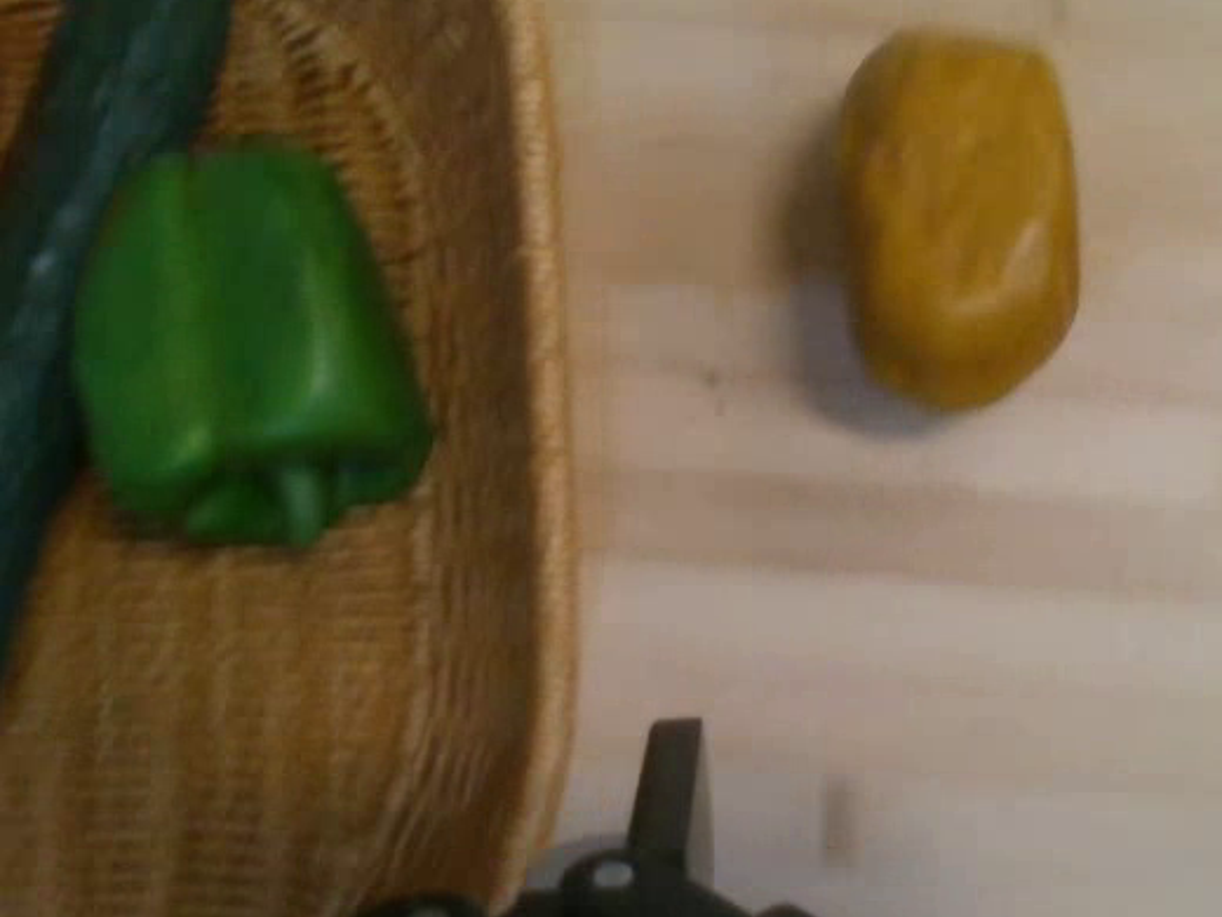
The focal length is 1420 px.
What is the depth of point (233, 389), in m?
0.30
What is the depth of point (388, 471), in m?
0.34
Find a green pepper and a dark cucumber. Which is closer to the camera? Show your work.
Green pepper: at (236, 346), depth ≈ 30.2 cm
Dark cucumber: at (95, 158), depth ≈ 33.4 cm
Compare the depths: 30.2 < 33.4
Answer: green pepper
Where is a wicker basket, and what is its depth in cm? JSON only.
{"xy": [508, 417], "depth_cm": 31.9}
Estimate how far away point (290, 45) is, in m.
0.38
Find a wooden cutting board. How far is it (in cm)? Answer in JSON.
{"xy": [1058, 628], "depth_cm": 35.9}
